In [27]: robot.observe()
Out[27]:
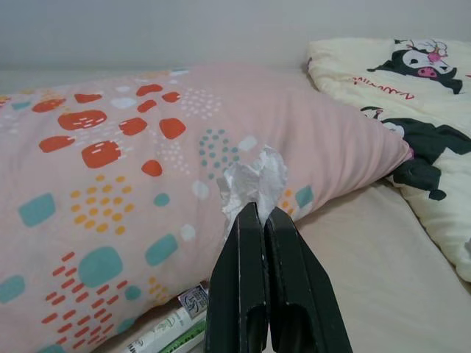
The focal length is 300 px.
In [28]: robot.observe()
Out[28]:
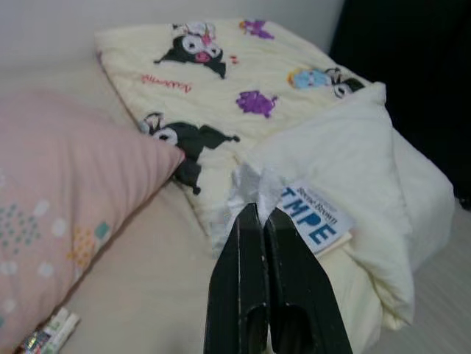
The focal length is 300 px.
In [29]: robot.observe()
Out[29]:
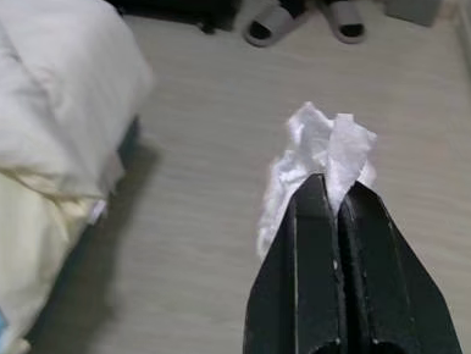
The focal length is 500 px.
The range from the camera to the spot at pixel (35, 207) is 604 mm.
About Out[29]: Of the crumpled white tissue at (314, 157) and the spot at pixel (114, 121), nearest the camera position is the crumpled white tissue at (314, 157).
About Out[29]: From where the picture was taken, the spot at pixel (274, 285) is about 77 mm away.
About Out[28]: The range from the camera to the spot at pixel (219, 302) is 67 mm.
